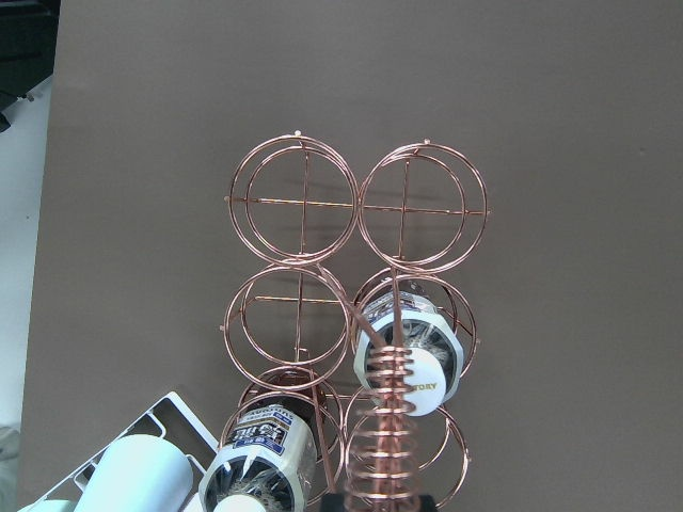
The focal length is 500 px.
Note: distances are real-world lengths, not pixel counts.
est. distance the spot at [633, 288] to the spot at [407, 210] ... 21.6 centimetres
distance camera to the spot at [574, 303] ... 45.3 centimetres
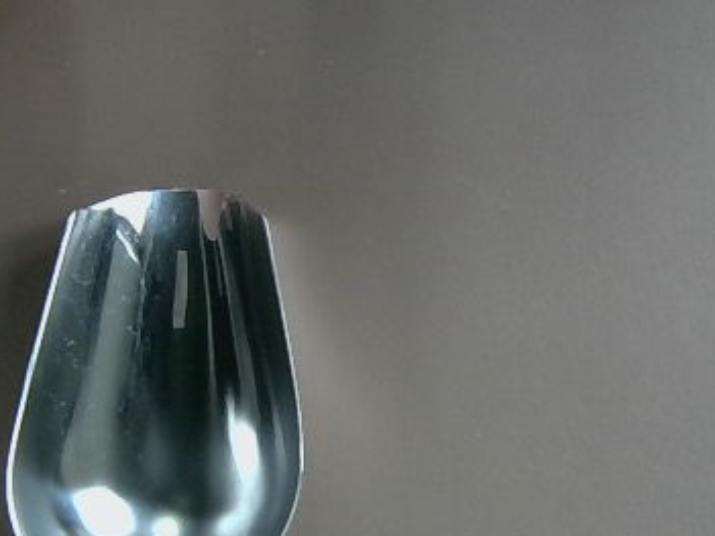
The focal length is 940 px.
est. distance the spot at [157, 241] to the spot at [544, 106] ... 14.8 centimetres
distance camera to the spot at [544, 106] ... 34.4 centimetres
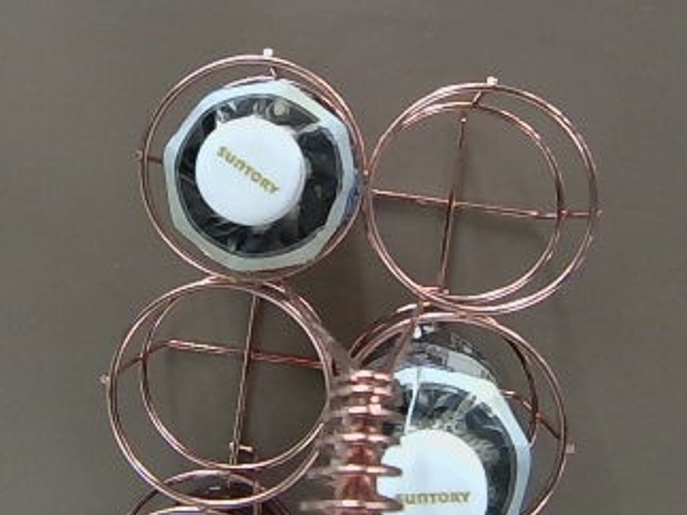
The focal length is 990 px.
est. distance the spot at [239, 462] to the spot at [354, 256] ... 11.6 centimetres
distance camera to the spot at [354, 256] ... 48.9 centimetres
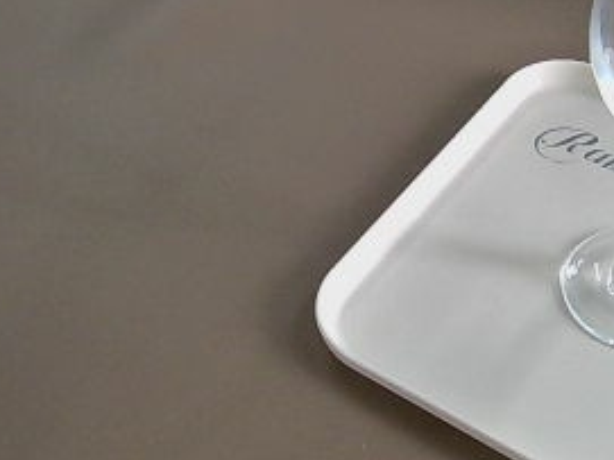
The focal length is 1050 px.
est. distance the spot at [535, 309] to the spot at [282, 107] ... 18.3 centimetres
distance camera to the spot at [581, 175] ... 50.6 centimetres
